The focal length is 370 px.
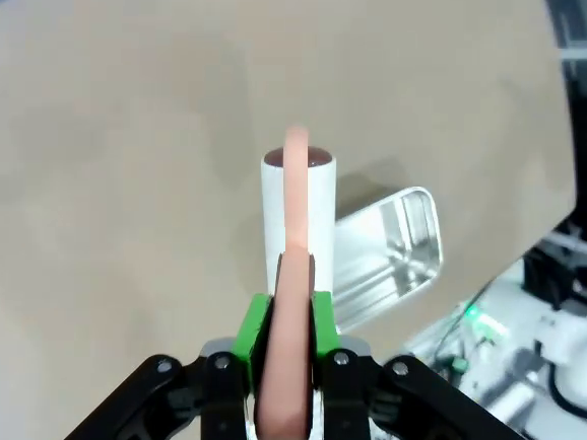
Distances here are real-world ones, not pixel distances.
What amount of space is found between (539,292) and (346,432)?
2087 millimetres

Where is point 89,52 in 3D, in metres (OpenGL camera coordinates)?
(-0.201, 0.167, -0.301)

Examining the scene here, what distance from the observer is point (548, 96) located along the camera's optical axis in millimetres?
563

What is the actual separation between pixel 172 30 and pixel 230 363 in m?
0.337

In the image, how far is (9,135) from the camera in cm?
28.5

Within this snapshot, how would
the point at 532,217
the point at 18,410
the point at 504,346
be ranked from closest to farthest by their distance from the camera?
the point at 18,410 < the point at 532,217 < the point at 504,346

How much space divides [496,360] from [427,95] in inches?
32.67

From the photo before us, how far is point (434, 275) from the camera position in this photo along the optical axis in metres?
0.440

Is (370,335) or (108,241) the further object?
(370,335)

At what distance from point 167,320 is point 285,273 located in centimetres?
26.7

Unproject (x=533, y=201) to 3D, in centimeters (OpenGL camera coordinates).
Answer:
(44.7, 3.4, -58.6)

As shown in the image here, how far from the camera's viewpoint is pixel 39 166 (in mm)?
305

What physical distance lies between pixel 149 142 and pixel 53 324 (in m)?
0.229

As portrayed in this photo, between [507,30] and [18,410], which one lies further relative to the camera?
[507,30]

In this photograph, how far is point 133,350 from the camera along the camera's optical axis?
0.376 meters

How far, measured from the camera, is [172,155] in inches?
13.94

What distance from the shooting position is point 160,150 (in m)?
0.349

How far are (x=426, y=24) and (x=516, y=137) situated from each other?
25.7 centimetres

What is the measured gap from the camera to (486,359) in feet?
2.742

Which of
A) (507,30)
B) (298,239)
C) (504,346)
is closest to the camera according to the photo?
(298,239)

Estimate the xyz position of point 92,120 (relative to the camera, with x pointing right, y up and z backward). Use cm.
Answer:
(-19.7, 9.8, -31.7)

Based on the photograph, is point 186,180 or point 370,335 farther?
point 370,335

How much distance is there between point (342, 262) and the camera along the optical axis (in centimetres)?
45.1
